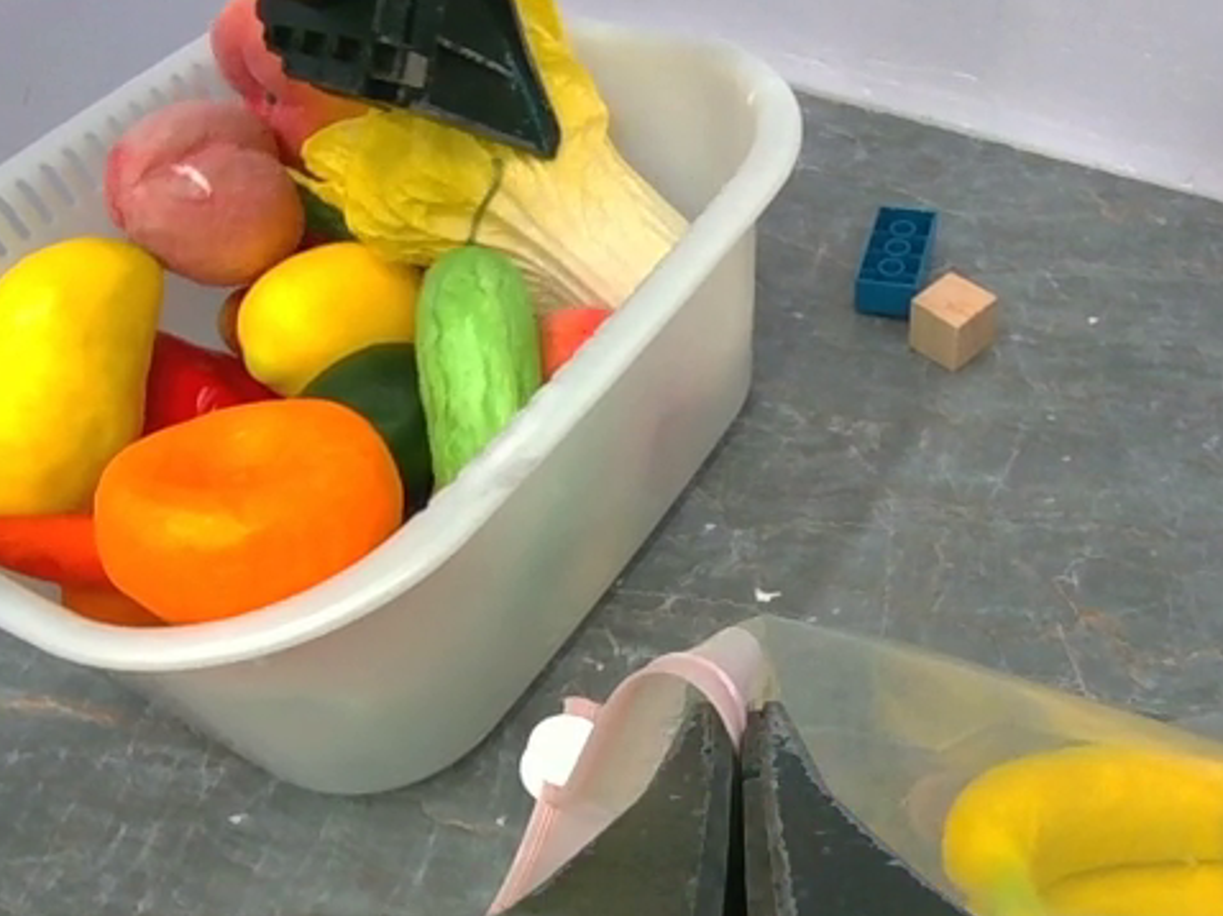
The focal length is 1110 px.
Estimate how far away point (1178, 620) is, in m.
0.449
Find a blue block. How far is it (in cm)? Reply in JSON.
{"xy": [904, 231], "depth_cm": 57.4}
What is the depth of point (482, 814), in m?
0.421
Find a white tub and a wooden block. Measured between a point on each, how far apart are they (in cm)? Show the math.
White tub: pixel (354, 684), depth: about 35.0 cm
Wooden block: pixel (958, 308), depth: about 52.4 cm
Difference across the image: about 27.8 cm
Depth difference = 52.4 - 35.0 = 17.4 cm
Straight-line distance = sqrt(difference across the image^2 + depth difference^2) = sqrt(27.8^2 + 17.4^2) = 32.8 cm
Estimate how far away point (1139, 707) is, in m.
0.428
